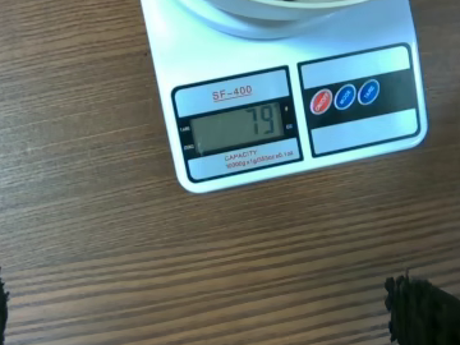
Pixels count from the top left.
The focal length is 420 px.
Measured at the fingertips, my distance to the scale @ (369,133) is 181 mm.
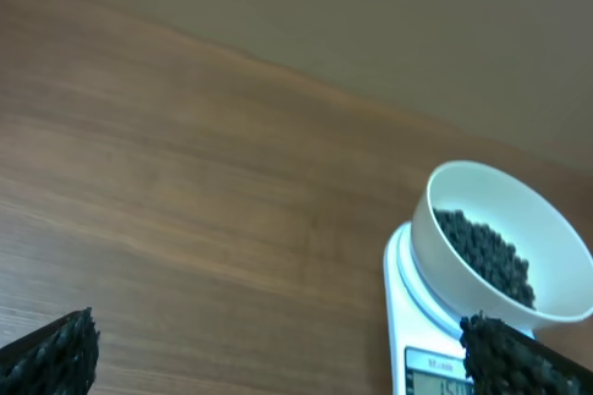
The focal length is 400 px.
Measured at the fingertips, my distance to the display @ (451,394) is 286 mm.
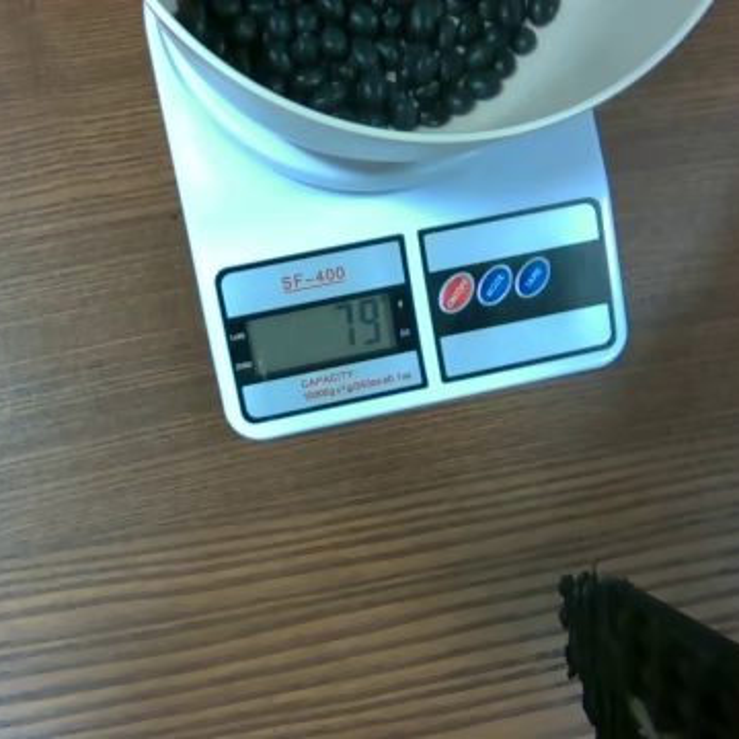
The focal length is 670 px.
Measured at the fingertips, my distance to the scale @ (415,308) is 161 mm.
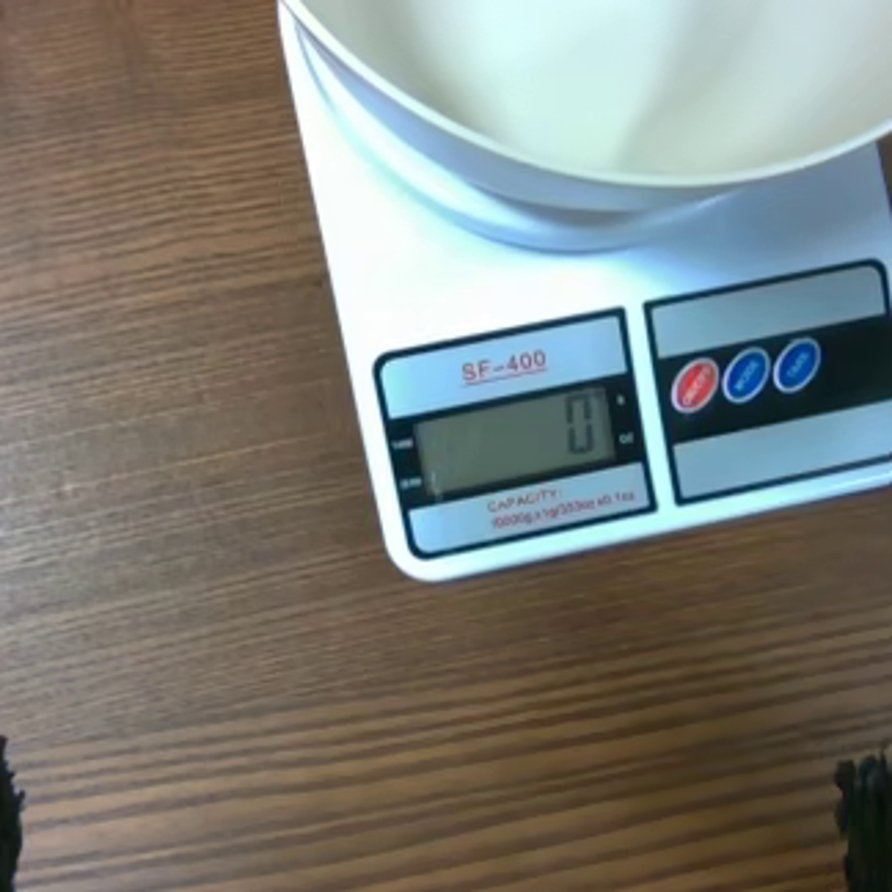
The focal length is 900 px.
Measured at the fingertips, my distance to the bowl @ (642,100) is 185 mm.
